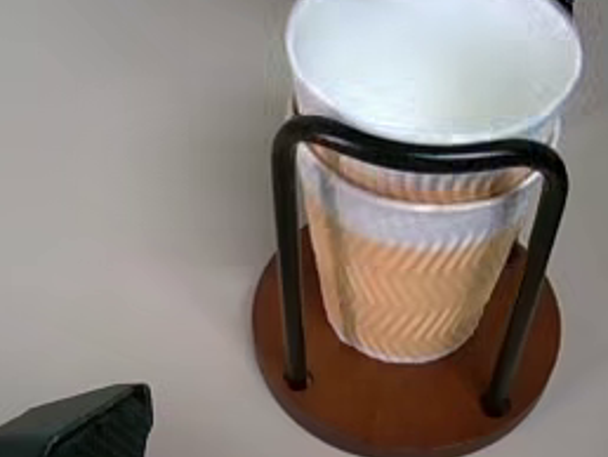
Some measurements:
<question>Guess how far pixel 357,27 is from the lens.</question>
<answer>245 millimeters.</answer>
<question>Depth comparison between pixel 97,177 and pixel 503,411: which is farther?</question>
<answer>Pixel 97,177.</answer>
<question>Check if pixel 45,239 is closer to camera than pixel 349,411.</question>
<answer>No.</answer>
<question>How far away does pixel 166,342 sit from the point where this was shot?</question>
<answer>321 millimeters.</answer>
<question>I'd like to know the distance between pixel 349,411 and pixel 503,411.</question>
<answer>48 millimeters.</answer>
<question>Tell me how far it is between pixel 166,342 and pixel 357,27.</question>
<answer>133 millimeters.</answer>
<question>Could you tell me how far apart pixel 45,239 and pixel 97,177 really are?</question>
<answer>34 millimeters.</answer>
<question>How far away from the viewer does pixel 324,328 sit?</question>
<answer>313 millimeters.</answer>
